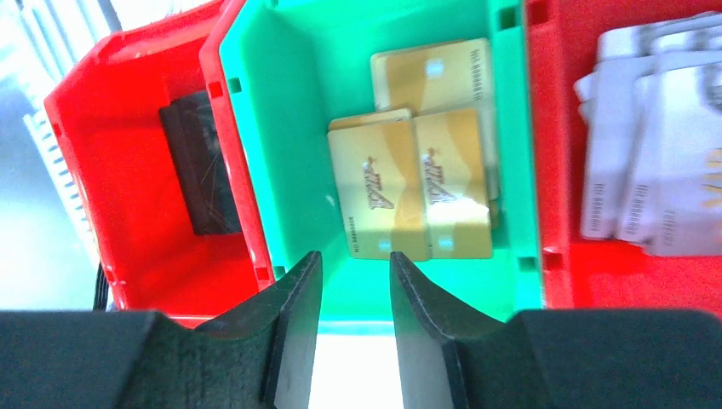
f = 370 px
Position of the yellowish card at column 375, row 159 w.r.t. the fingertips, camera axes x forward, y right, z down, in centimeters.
(6.7, 0.9, -4.7)
